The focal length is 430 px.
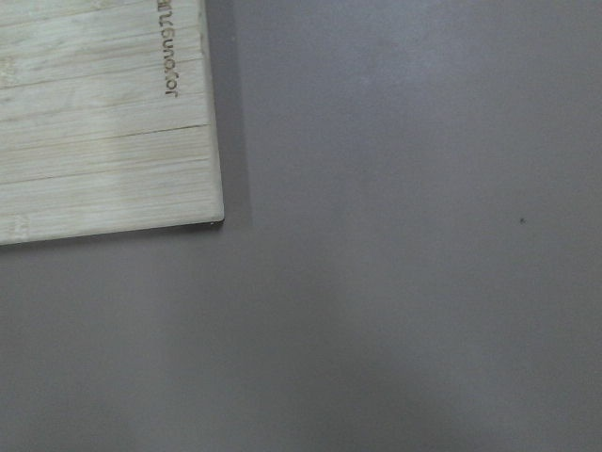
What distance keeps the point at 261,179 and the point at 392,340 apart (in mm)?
143

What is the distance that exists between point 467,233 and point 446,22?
0.14 m

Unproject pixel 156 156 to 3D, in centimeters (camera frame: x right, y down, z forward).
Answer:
(-9.9, -4.6, 29.6)

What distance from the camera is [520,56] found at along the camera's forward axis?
0.944 feet

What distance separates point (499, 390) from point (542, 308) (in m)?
0.06

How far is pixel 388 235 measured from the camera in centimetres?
29.7

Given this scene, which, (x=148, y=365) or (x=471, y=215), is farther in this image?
(x=148, y=365)

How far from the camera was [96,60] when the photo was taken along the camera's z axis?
0.30 meters

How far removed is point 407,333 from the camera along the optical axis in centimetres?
29.5

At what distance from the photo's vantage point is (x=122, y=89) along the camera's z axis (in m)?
0.30

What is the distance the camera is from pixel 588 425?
0.28 metres

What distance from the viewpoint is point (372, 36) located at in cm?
29.8

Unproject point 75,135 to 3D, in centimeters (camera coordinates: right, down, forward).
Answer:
(-15.7, -6.2, 30.1)

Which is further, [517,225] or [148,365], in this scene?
[148,365]

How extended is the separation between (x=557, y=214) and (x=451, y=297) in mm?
87

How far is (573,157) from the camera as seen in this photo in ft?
0.93

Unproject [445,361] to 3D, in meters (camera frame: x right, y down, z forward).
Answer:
(0.096, 0.092, 0.292)

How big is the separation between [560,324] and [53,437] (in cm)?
36.8

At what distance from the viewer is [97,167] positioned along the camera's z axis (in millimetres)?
300

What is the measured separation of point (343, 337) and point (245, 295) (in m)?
0.07
